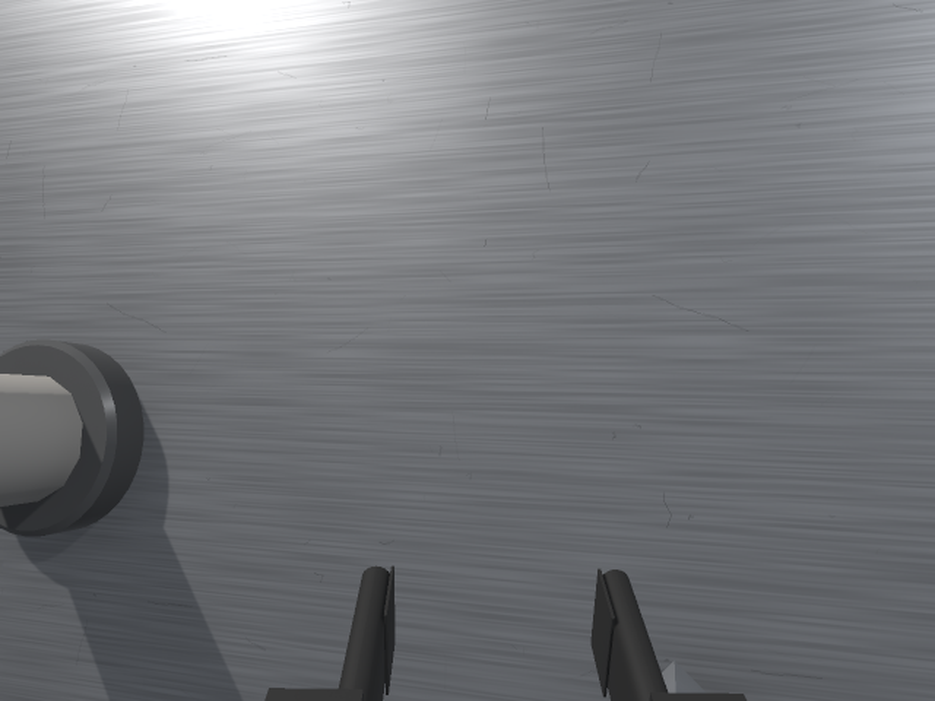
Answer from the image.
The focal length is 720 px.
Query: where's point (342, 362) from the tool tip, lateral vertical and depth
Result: 2.4 in left, then 0.3 in up, then 5.8 in forward.
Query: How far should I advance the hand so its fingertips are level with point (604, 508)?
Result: About 3.8 in.
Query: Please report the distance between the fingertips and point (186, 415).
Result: About 8.2 in.
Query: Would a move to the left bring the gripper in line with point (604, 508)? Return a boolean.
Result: False
